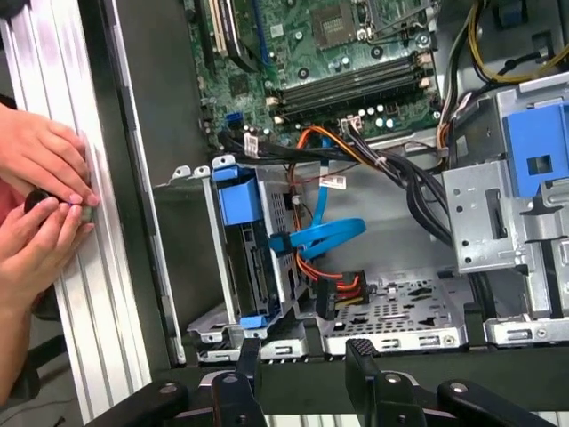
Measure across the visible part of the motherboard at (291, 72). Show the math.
Actual size ≈ 24.9 cm
Endpoints: (197, 72), (434, 72)
Size in the image = 434 − 197 = 237 px
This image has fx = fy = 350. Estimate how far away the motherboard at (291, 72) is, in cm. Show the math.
Depth = focal length × actual size ÷ size in the image = 350 × 24.9 ÷ 237 = 36.8 cm
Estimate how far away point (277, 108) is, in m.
0.37
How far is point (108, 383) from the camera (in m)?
0.49
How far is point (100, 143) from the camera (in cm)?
46.7
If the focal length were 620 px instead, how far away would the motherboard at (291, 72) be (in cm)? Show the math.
Depth = focal length × actual size ÷ size in the image = 620 × 24.9 ÷ 237 = 65.1 cm
